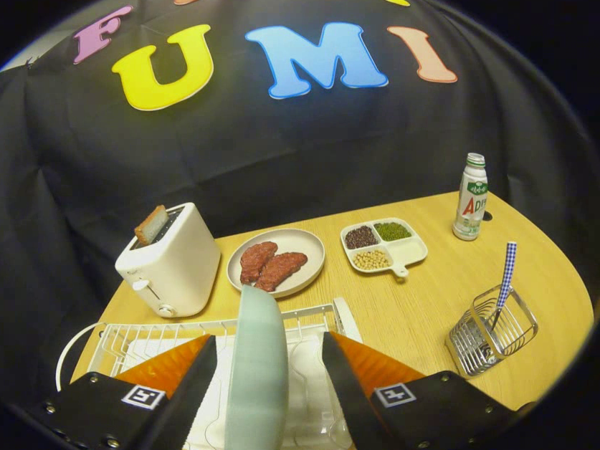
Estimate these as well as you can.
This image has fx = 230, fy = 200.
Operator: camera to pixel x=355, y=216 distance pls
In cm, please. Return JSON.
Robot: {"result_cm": 58.7}
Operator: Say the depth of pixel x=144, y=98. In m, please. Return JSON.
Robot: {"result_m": 0.450}
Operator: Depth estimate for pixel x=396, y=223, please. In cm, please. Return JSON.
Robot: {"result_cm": 49.5}
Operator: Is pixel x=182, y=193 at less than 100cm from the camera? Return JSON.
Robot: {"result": true}
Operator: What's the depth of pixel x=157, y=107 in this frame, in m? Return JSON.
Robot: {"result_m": 0.475}
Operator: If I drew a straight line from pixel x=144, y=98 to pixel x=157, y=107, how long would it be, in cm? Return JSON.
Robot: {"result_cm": 5.9}
